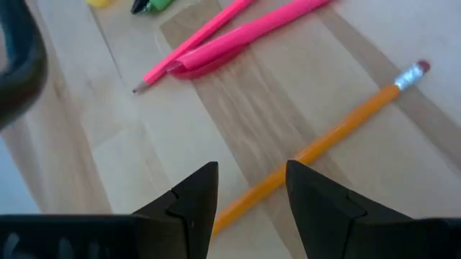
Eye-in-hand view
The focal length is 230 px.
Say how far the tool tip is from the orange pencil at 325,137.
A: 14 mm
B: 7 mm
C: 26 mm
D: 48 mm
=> D
